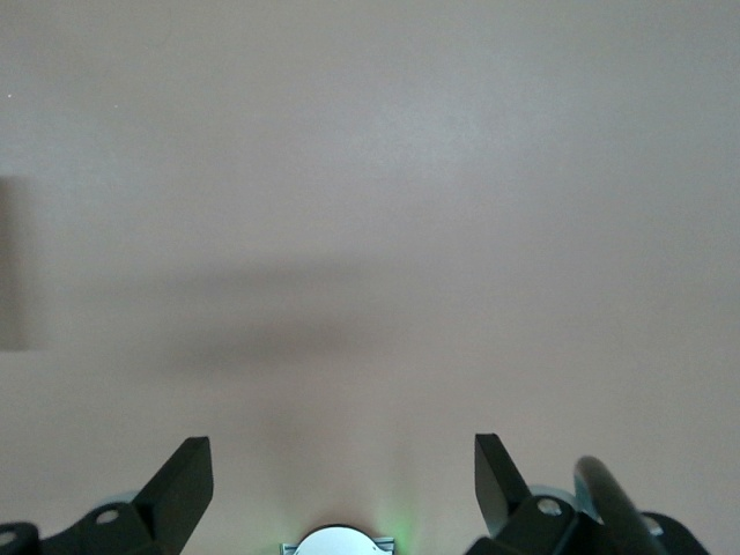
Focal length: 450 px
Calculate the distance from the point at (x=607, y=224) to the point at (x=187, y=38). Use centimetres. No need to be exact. approx 63 centimetres
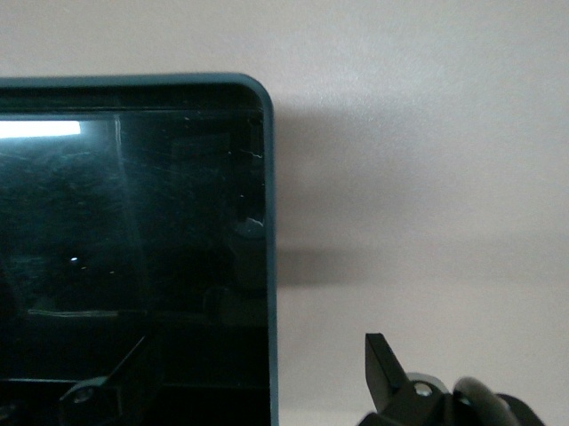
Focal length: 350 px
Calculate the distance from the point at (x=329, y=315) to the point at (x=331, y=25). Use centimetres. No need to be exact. approx 20 centimetres
